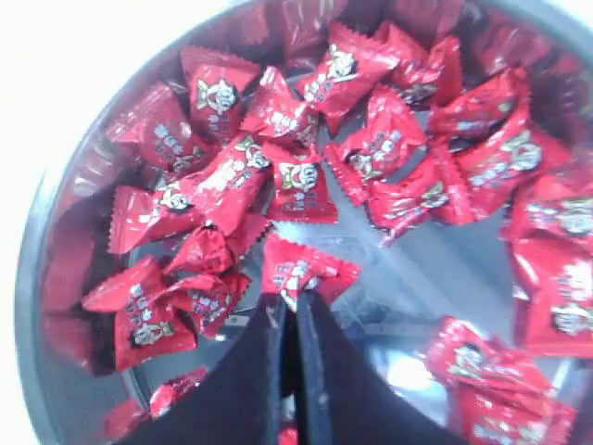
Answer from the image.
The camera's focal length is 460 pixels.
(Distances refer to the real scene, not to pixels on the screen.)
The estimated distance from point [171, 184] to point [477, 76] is 13cm.
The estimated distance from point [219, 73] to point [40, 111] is 10cm.
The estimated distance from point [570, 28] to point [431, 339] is 12cm.
